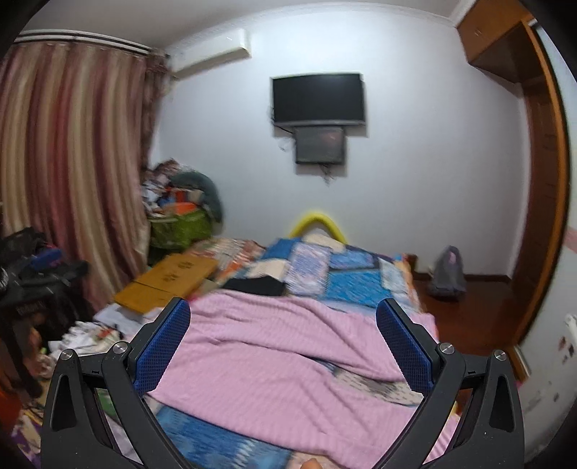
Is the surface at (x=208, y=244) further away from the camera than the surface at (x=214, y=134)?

no

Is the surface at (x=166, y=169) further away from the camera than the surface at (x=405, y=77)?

yes

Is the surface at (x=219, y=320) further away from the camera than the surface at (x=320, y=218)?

no

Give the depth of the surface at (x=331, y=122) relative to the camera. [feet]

4.8 feet

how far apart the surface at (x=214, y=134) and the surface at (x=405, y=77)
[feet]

5.7 feet

